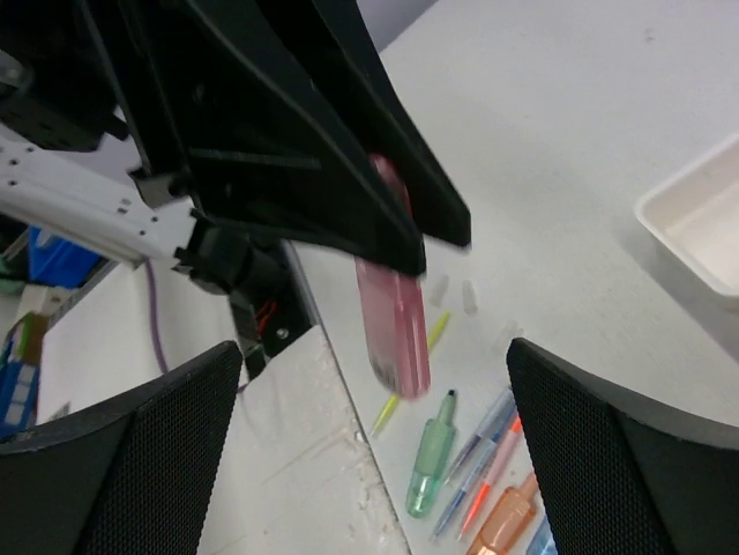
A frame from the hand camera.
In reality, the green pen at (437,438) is 2.7 cm wide.
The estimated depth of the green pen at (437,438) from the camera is 40.7 cm.
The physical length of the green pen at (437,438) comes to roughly 11.4 cm.
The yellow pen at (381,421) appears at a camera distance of 45.0 cm.
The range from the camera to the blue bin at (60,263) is 97.5 cm.
